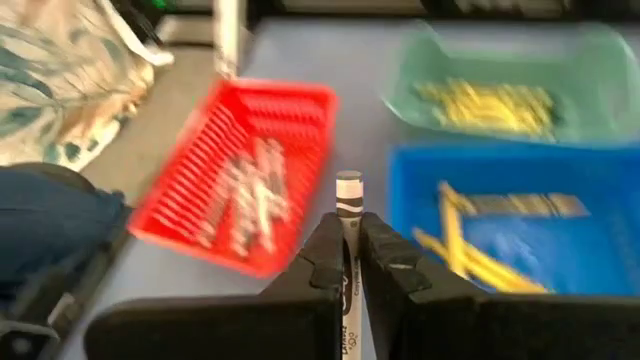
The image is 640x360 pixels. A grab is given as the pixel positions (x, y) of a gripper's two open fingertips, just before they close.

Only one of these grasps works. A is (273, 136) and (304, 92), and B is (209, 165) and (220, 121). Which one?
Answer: A

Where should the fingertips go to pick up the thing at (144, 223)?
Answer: [[294, 165], [355, 153]]

